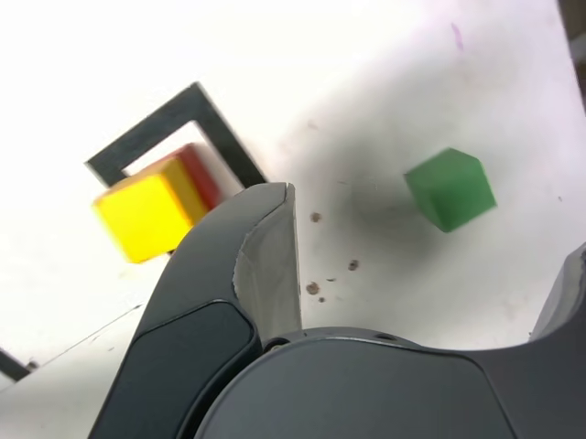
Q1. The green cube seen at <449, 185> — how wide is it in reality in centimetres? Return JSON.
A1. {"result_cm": 4.8}

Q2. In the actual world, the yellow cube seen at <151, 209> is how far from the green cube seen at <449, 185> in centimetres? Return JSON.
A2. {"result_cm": 18.6}

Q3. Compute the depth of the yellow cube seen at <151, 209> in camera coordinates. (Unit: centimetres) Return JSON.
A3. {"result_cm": 18.1}

